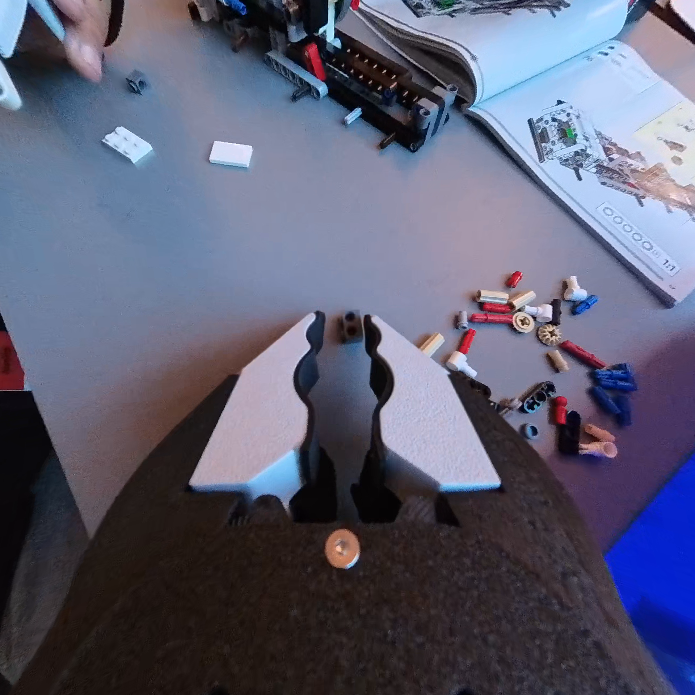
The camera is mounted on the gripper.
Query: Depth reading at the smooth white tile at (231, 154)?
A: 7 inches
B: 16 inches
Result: A
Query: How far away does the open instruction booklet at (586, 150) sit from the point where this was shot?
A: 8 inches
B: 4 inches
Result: A
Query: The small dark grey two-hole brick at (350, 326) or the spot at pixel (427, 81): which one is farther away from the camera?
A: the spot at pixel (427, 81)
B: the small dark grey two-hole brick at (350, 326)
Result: A
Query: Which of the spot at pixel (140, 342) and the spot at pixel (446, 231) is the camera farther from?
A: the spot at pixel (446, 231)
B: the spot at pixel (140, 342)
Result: A
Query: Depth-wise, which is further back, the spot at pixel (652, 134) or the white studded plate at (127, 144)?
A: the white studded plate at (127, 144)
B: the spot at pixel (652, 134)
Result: B
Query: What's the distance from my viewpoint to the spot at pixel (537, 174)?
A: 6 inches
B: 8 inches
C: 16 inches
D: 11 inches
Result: B
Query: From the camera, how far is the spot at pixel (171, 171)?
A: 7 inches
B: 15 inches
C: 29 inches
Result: A
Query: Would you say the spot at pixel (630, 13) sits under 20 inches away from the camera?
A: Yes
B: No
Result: A
